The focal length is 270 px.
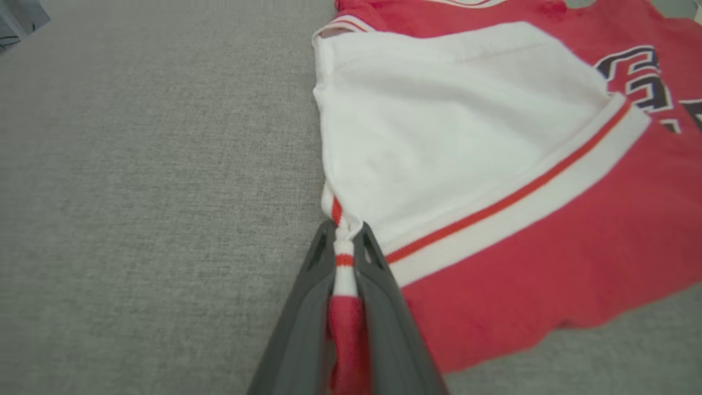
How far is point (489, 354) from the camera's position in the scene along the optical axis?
8.2cm

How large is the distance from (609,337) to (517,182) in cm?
6.2

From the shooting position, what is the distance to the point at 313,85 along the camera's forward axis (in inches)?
5.67

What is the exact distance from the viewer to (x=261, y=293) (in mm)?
92

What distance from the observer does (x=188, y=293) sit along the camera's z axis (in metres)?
0.092

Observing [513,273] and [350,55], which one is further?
[350,55]

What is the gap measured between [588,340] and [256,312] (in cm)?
11.3

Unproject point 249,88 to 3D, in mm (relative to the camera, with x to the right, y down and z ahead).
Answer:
(-53, -65, 142)

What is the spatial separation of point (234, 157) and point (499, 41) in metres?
0.134

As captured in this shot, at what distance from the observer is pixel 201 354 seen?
0.084 metres

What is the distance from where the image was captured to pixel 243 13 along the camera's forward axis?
19.5 cm

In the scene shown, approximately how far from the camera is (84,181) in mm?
112

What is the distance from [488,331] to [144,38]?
0.846ft

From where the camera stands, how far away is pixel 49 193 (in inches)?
4.32

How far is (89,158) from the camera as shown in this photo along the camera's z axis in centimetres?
11.9

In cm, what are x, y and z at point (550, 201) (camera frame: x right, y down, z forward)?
(7.7, -0.4, 10.2)

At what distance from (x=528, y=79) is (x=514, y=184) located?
2.14 inches

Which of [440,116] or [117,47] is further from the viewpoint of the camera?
[117,47]

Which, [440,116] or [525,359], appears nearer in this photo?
[525,359]

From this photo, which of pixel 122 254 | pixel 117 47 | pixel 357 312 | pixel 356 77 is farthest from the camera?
pixel 117 47

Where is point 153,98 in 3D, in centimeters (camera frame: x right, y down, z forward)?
(-10.4, -6.0, 13.9)

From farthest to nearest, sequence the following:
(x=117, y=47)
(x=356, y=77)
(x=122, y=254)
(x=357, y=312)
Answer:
(x=117, y=47) > (x=356, y=77) > (x=122, y=254) > (x=357, y=312)

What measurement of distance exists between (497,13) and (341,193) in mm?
200
